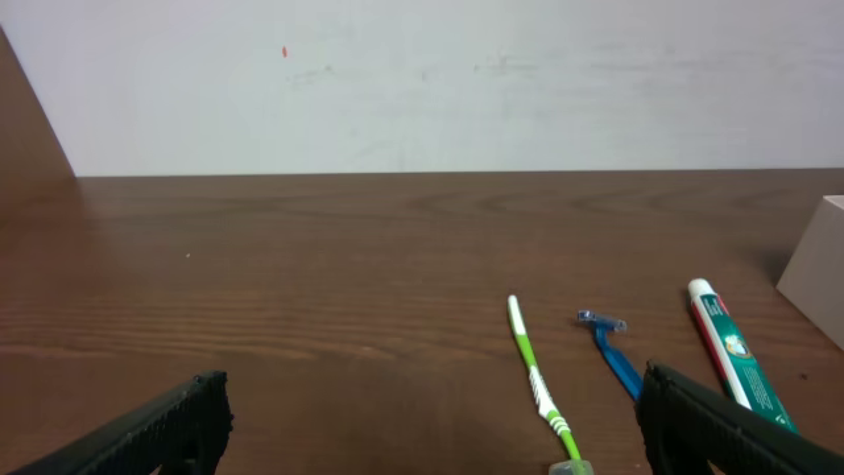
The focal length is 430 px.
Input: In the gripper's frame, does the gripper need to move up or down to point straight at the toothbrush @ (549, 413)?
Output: For pointing at the toothbrush @ (549, 413), the required vertical shift in the gripper frame is down.
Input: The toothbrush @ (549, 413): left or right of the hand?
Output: The toothbrush @ (549, 413)? right.
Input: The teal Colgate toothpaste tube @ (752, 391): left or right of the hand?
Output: The teal Colgate toothpaste tube @ (752, 391)? right.
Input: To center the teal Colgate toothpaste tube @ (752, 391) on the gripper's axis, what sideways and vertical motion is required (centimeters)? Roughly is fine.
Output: Shift 21 centimeters to the right and 13 centimeters down.
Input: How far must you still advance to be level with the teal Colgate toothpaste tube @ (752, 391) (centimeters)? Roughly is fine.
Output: Roughly 13 centimeters ahead of the tips.
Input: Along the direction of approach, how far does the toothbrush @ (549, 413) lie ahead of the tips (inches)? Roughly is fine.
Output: 5 inches more.
